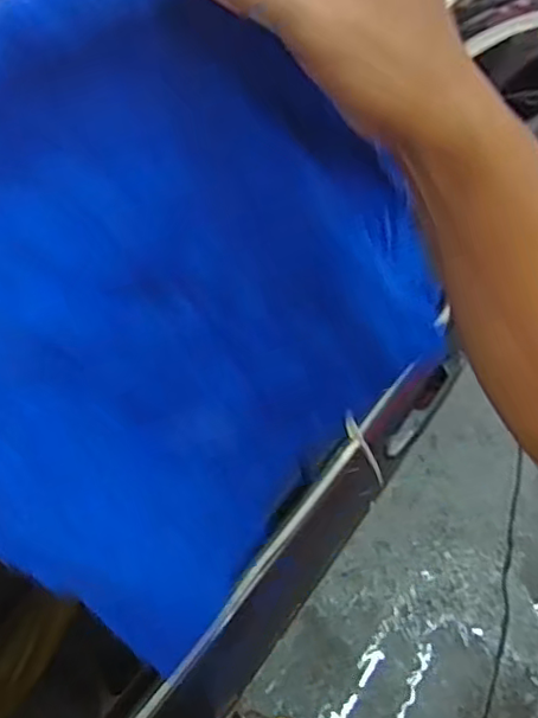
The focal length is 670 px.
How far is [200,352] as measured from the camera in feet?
1.365

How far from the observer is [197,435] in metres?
0.430

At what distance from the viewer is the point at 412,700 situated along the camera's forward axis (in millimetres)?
1808

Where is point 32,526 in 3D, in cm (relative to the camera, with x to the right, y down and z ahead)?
(-13.5, 9.5, 35.7)

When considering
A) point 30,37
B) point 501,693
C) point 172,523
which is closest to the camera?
point 30,37

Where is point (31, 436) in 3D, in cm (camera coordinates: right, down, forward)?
(-13.3, 4.3, 35.2)

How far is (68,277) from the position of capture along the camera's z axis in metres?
0.346

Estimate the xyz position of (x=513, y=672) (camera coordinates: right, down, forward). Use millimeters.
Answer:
(618, 824, 1869)

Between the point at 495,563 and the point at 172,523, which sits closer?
the point at 172,523

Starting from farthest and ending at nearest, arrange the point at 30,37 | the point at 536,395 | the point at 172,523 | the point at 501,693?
the point at 501,693, the point at 172,523, the point at 536,395, the point at 30,37

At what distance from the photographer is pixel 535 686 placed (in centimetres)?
185.1

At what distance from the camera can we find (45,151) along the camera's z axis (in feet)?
1.040

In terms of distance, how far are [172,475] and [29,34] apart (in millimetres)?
260

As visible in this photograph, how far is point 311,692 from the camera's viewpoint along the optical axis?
1736 millimetres

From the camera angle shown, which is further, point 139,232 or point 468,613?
point 468,613

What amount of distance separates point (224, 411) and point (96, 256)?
142 millimetres

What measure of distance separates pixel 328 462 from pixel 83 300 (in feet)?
2.073

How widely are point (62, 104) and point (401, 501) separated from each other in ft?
6.394

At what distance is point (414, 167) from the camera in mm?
330

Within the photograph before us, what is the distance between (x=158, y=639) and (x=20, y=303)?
9.14 inches

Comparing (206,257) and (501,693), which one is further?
(501,693)

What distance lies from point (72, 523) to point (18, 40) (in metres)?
0.253

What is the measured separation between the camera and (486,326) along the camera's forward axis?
1.183 ft
